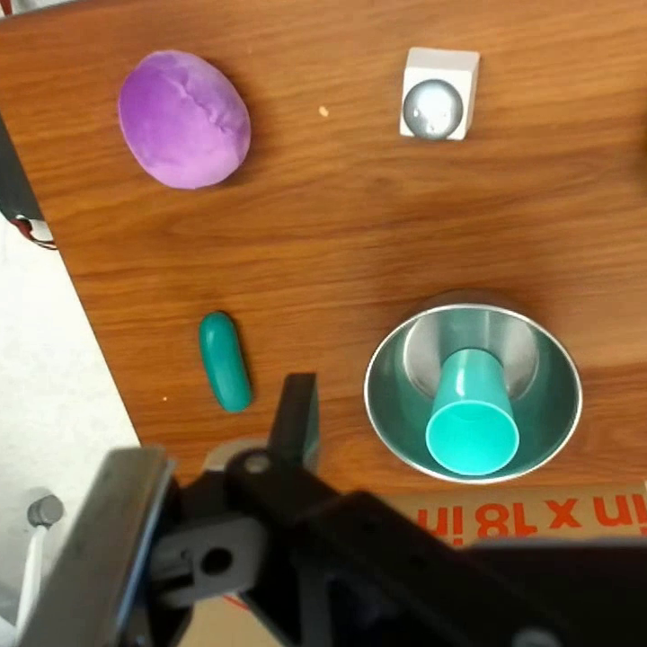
Determine the length of the cup at [473, 430].
Answer:
Approximately 7.6 centimeters
Quick check: width of the cup at [473, 430]?
Answer:
Approximately 4.6 centimeters
What's the z-distance of the cup at [473, 430] from the camera?
Answer:
Approximately 35.6 centimeters
At what distance from the camera does the pot at [391, 412] appear?
Answer:
Approximately 39.9 centimeters
